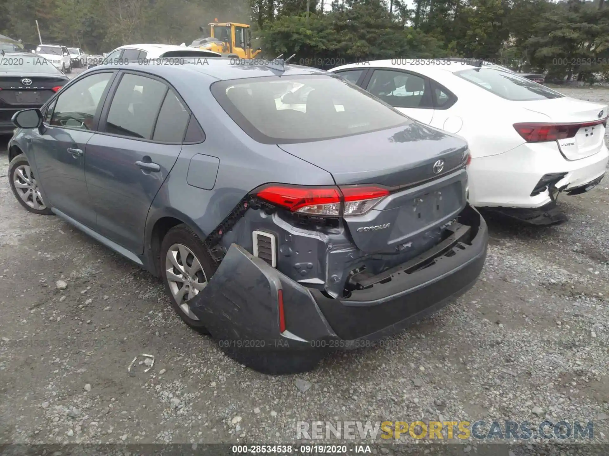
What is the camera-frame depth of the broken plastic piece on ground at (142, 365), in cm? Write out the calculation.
Edges: (128, 365), (153, 365)
Real size parallel to the image plane ≈ 15.0 cm
Size in pixels = 153 − 128 = 25 px
Focal length ≈ 440 px
Depth = focal length × real size / size in pixels = 440 × 15.0 / 25 = 264.0 cm
